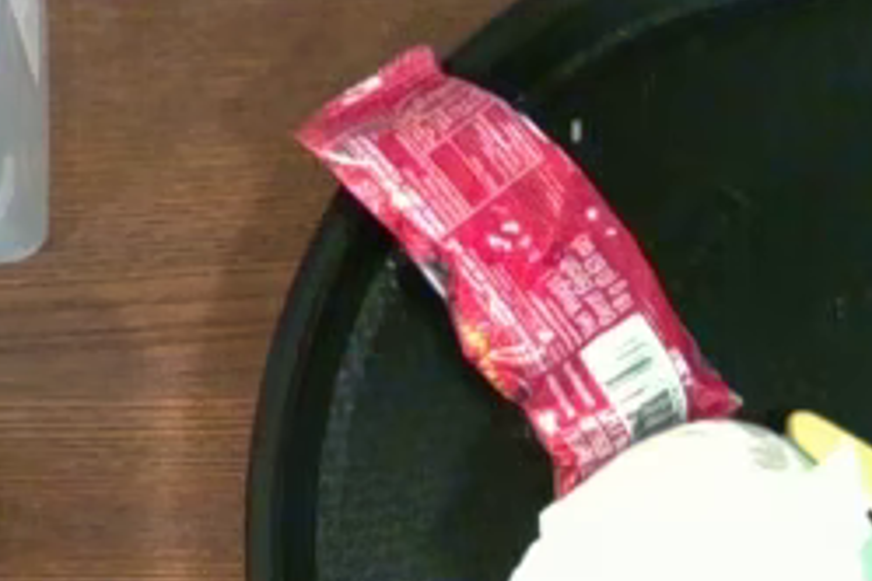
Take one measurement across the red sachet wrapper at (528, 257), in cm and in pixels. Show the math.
Actual size ≈ 4.4 cm
Edges: (454, 313), (603, 203)
Apparent size = √((603 - 454)² + (313 - 203)²) = 185 px
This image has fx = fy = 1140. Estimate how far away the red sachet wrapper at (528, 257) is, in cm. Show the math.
Depth = focal length × actual size / apparent size = 1140 × 4.4 / 185 = 27.1 cm
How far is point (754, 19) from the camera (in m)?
0.320
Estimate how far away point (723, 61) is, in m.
0.317
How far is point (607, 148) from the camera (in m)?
0.311
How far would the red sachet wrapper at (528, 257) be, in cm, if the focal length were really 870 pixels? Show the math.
Depth = focal length × actual size / apparent size = 870 × 4.4 / 185 = 20.7 cm
